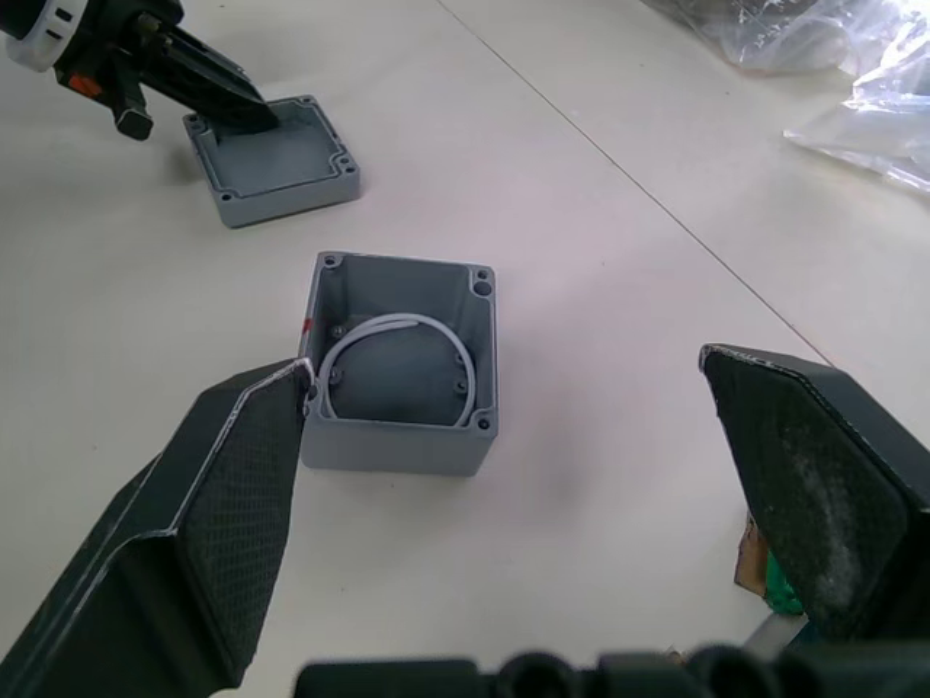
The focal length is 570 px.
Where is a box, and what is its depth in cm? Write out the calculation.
Position in the image: (400, 362)
Edge pixels: (394, 471), (406, 259)
Apparent span = sqrt((406 - 394)^2 + (471 - 259)^2) = 212 px
True span: about 8.1 cm
Depth = focal length * true span / apparent span = 570 * 8.1 / 212 = 21.8 cm
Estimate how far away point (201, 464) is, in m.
0.065
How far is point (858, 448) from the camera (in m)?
0.065
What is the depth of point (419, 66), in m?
0.362
